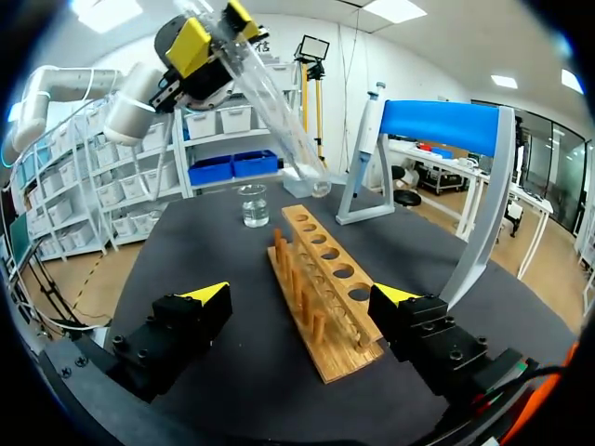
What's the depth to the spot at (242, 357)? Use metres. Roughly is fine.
0.17 m
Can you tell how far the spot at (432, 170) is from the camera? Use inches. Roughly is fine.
102 in
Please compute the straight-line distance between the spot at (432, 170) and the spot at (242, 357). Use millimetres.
3382 mm
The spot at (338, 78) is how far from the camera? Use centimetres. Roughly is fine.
212 cm
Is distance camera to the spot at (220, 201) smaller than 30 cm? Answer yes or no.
no
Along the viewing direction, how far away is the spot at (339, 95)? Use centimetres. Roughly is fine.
222 cm
